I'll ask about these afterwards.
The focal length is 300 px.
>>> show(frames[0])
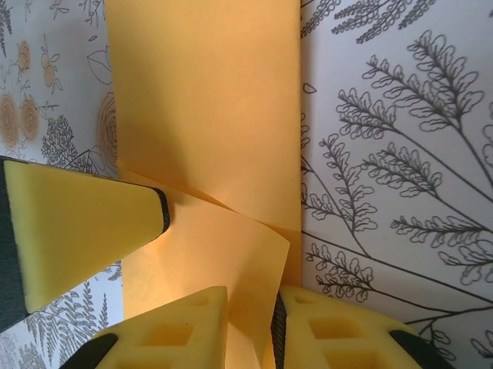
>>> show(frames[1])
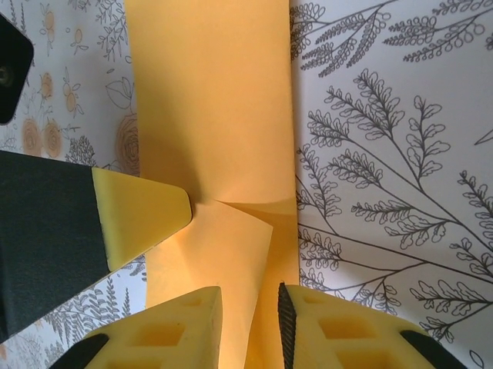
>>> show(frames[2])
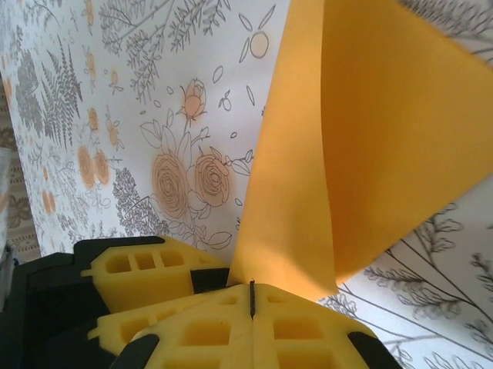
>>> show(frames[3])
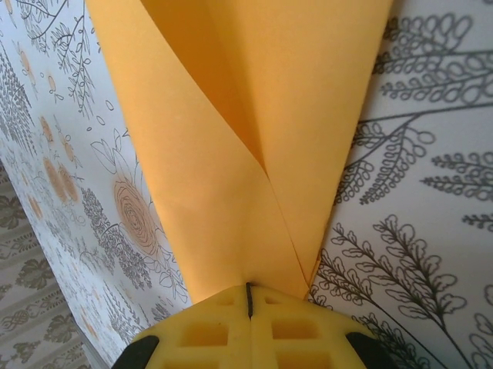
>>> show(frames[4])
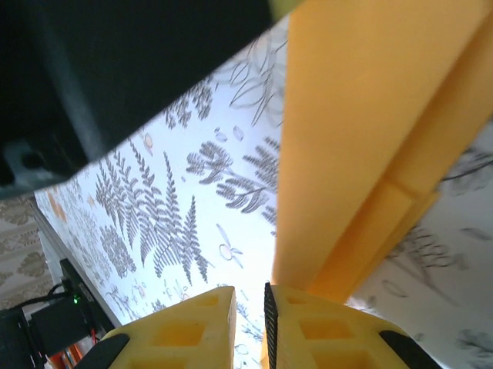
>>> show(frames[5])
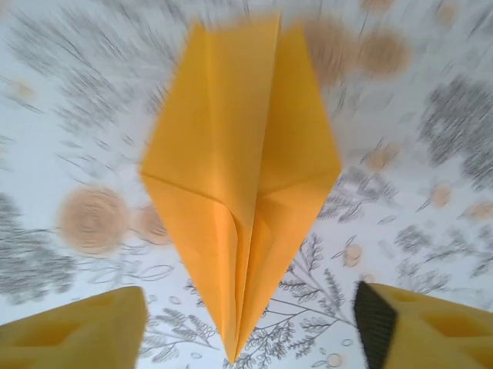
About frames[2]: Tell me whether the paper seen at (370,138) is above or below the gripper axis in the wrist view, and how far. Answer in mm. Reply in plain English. Should be 47 mm up.
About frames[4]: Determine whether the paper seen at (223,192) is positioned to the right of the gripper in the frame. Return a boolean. false
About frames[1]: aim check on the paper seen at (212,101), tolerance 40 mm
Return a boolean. false
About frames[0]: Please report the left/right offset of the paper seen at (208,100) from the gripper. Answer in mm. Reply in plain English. For the paper seen at (208,100): 14 mm to the left.
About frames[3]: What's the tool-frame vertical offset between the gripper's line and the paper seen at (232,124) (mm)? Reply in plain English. 55 mm up in the wrist view.
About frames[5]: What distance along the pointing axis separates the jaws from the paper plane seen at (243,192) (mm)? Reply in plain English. Approx. 79 mm.
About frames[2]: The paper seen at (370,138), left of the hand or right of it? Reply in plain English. Right, that's it.
